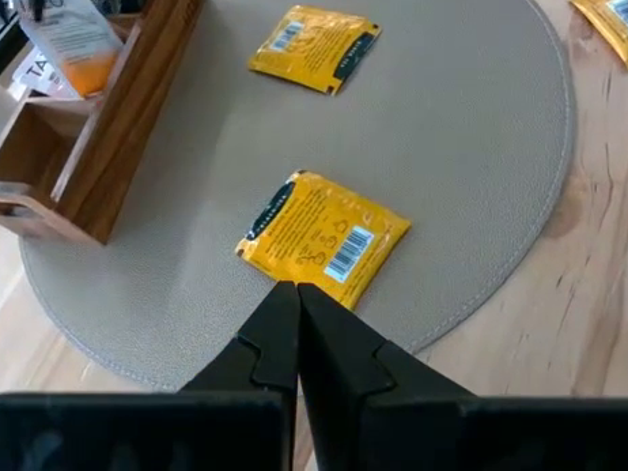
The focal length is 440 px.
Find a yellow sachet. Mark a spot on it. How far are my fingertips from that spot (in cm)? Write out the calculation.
Where the fingertips would meet: pixel (303, 308), depth ~ 11.0 cm
Yellow sachet: pixel (321, 238), depth ~ 24.5 cm
Forward = object depth - fingertip depth = 24.5 - 11.0 = 13.5 cm
Right of the fingertips ~ 2.2 cm
Down from the fingertips ~ -1.5 cm
Distance = sqrt(forward**2 + right**2 + down**2) = sqrt(13.5**2 + 2.2**2 + (-1.5)**2) = 13.8 cm
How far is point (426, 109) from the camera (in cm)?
27.0
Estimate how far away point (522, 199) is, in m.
0.229
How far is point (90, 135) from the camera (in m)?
0.275
